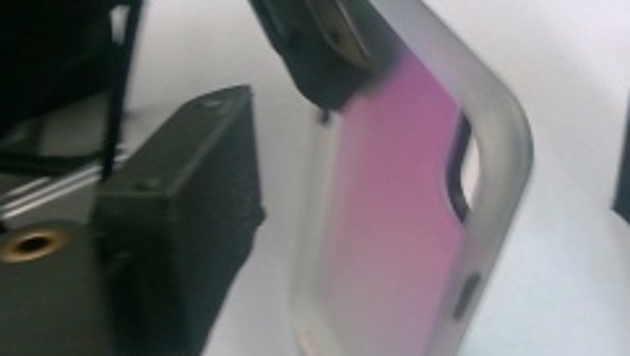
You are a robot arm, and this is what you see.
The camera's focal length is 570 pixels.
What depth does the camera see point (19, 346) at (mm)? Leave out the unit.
62

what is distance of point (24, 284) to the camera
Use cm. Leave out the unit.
7.0

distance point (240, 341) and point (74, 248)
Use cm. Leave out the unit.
21.4

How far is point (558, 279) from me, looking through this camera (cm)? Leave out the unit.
24.0

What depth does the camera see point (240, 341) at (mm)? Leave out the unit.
278

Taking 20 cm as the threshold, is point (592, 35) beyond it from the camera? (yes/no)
Yes.

